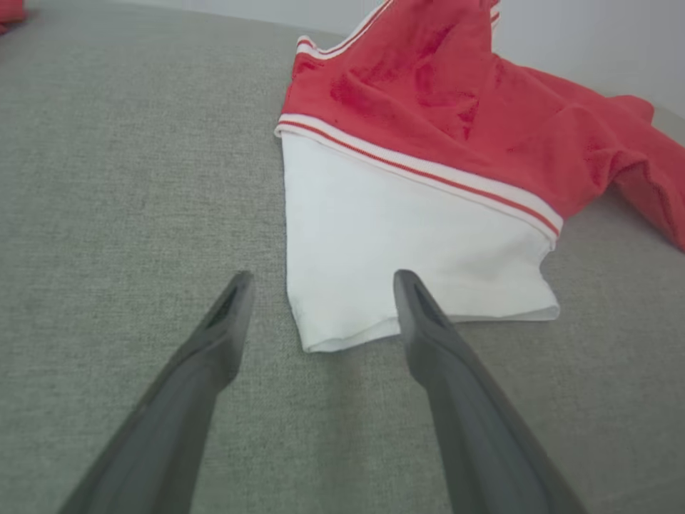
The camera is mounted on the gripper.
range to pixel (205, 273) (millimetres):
145
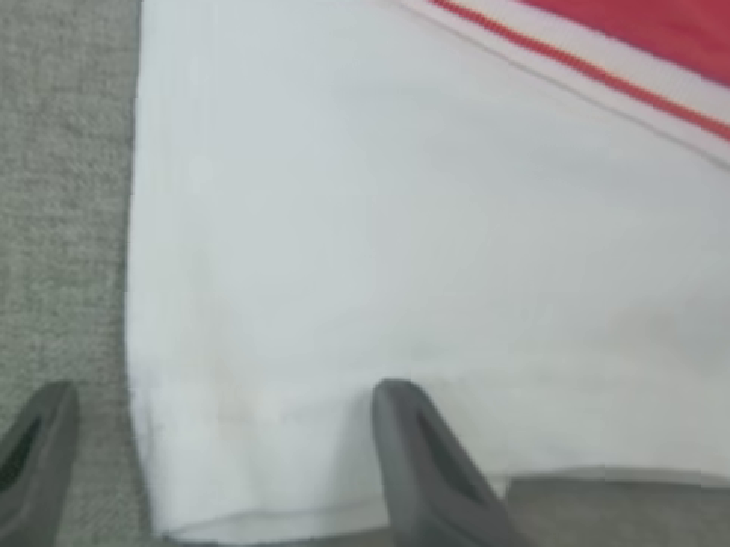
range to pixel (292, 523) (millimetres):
102
